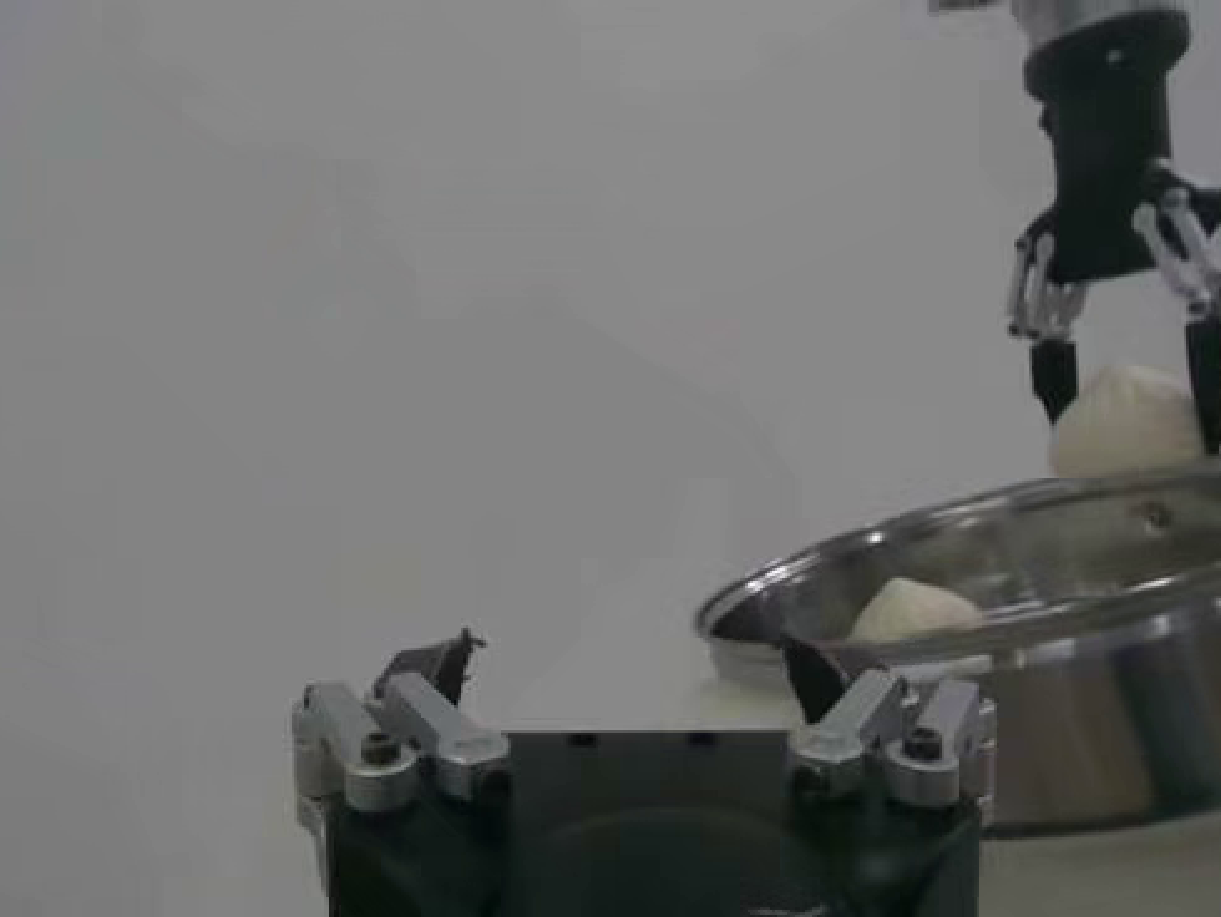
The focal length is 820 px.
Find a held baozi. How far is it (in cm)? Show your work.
Position in the image: (1127, 419)
Opposite edges: (1117, 368), (1129, 472)
Size in pixels = √((1129 - 1117)² + (472 - 368)²) = 105 px
True size ≈ 4.9 cm
Depth = focal length × true size / size in pixels = 820 × 4.9 / 105 = 38.3 cm
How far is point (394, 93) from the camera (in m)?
0.651
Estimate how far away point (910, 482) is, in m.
0.717
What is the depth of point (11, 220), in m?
0.610
